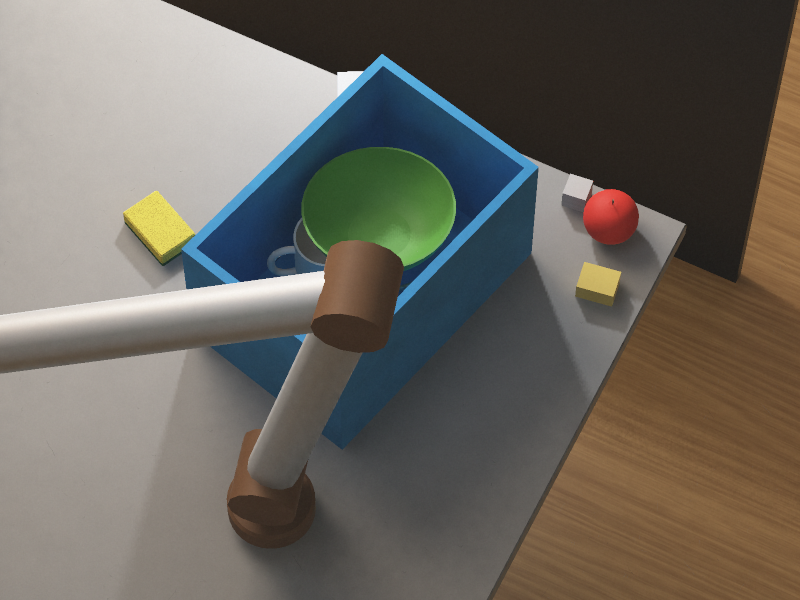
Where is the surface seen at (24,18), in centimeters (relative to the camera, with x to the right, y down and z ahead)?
(-51.9, -38.9, 405.9)

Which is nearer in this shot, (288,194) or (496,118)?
(288,194)

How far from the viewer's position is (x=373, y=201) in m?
3.798

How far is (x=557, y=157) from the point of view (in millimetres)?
4535

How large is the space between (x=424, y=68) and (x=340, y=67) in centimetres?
17.7

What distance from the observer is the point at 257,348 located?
3695 mm

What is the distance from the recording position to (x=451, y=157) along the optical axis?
3.813 m

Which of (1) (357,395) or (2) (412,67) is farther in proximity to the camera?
(2) (412,67)

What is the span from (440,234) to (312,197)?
0.171 m

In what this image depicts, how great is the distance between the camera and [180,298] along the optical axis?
3.205 meters

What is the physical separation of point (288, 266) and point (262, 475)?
41.0 centimetres

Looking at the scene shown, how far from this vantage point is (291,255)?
3.876 m

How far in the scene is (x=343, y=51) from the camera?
15.017ft

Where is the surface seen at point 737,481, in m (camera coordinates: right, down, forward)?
(0.509, 0.274, 4.430)

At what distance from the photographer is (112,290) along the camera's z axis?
3.854m

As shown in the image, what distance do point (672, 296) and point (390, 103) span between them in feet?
2.986
